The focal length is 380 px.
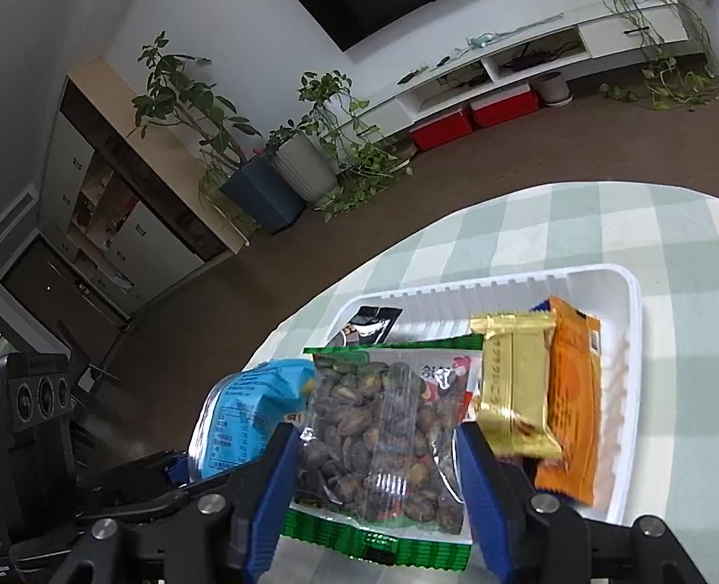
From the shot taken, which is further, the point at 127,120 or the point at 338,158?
the point at 127,120

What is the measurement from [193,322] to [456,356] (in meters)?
2.878

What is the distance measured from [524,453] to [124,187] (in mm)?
3956

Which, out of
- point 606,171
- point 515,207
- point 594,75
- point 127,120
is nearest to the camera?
point 515,207

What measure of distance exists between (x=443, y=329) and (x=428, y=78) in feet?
5.718

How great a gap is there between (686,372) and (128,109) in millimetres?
3595

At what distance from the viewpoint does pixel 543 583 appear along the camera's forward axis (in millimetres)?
45

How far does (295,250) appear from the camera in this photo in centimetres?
223.0

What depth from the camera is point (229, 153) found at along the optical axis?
99.72 inches

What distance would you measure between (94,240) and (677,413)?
5.486 meters

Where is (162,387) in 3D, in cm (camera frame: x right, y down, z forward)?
(-132.2, 60.2, 223.2)

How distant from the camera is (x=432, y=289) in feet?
1.035

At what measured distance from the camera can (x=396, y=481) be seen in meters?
0.106

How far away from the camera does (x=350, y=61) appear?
1.969 meters

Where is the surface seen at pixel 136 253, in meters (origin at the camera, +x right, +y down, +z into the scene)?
(-2.559, -0.503, 3.842)

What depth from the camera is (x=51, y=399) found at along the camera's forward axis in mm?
140

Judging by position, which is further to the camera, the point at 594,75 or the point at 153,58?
the point at 153,58

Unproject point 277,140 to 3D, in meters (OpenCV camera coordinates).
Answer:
(-0.507, -0.942, 2.179)

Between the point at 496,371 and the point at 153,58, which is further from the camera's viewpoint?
the point at 153,58

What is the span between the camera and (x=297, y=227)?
8.210 ft

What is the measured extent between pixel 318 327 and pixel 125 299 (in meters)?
5.215

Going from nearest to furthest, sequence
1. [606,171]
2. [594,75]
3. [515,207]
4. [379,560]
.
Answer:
[379,560] → [515,207] → [606,171] → [594,75]

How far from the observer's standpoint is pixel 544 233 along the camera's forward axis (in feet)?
1.067
